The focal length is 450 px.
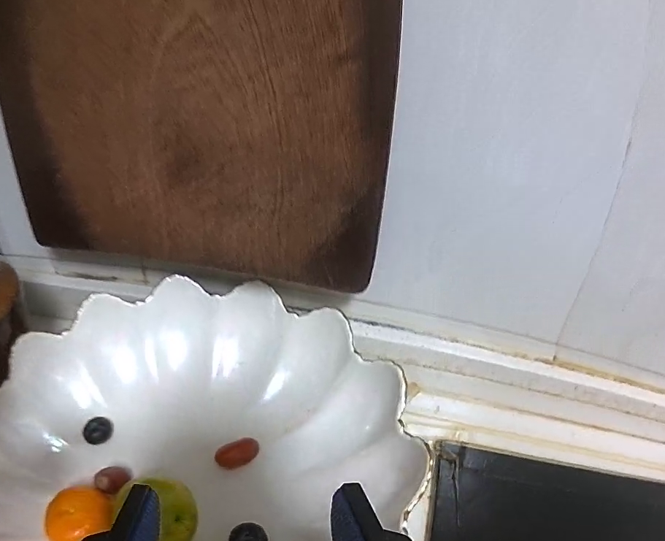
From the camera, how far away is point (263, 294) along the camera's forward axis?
323 millimetres

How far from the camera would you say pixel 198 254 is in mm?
292

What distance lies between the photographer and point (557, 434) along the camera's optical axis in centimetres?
31.9

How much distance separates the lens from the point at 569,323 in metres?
0.30

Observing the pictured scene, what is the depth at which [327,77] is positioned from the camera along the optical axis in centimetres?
21.7

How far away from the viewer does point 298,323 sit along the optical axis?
1.035ft

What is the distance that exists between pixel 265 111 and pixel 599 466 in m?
0.35

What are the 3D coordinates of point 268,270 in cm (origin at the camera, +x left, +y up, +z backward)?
(4.0, 0.0, -28.8)

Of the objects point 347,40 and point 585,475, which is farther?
point 585,475

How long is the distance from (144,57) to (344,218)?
0.15m

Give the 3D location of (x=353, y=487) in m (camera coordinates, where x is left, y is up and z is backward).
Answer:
(-0.007, -0.054, -0.105)

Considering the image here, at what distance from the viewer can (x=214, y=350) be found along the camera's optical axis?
0.32m

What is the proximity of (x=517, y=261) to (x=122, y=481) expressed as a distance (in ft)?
0.96

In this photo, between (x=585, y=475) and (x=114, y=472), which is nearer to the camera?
(x=114, y=472)

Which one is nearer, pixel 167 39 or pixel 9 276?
pixel 167 39

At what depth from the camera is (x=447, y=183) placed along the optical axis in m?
0.27

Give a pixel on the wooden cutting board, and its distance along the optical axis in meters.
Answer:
[195, 75], 0.227 meters

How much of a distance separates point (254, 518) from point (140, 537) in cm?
17.8
